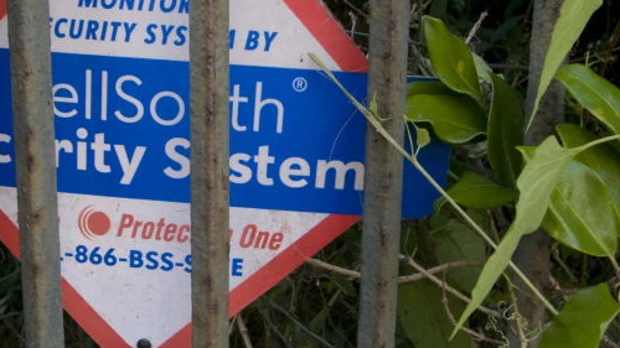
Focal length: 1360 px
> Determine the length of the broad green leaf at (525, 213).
Around 9.2 centimetres
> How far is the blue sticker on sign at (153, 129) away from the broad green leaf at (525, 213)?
Around 21.9 centimetres
